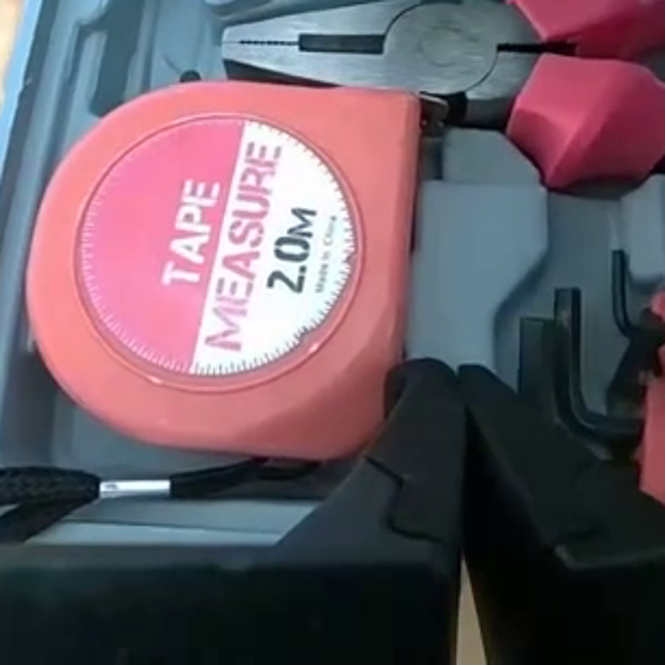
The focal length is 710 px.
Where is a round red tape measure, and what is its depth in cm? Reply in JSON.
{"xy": [222, 268], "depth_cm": 11.3}
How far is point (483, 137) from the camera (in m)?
0.131
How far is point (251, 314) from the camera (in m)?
0.111
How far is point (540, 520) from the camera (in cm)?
6.5
